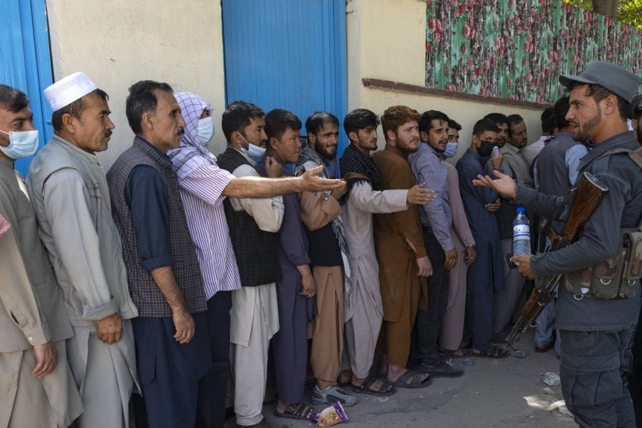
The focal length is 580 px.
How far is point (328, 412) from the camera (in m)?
3.783
